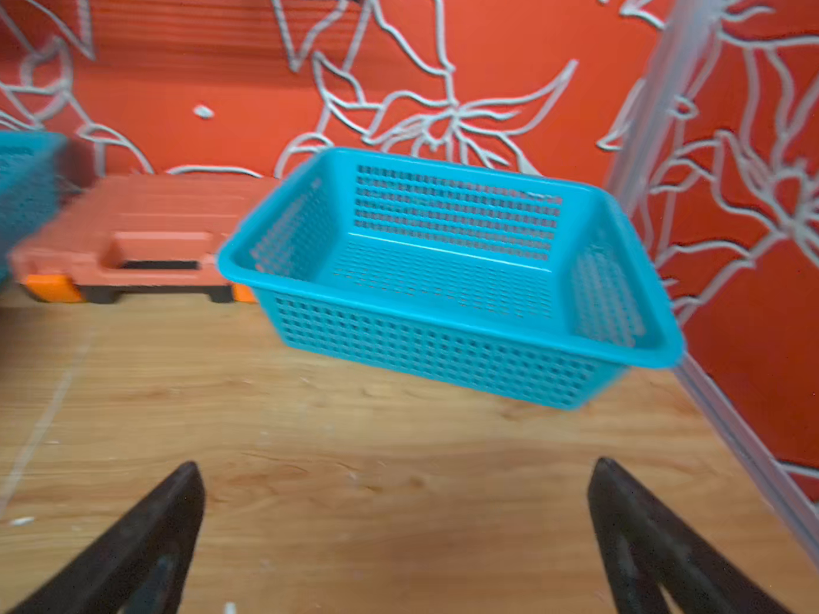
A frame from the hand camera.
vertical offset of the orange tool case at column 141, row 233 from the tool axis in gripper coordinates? down by 79 mm
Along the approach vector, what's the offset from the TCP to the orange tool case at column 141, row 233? 319 mm
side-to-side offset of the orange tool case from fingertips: left by 274 mm
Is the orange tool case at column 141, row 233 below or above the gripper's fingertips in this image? above
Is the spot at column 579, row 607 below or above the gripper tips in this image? below
